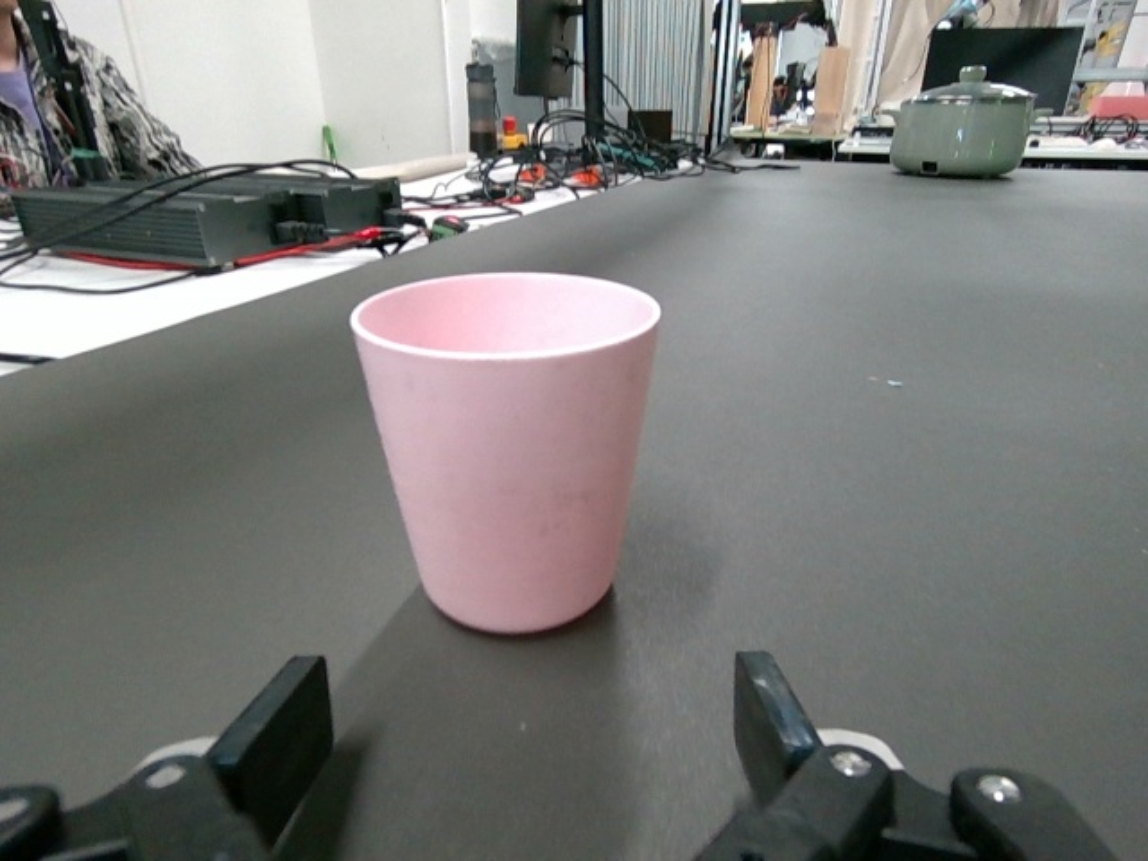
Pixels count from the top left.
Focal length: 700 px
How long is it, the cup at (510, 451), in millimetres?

End to end, the cup at (510, 451) spans about 100 mm.

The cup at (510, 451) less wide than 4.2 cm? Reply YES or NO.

NO

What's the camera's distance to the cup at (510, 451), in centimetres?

The cup at (510, 451) is at a depth of 15.2 cm.

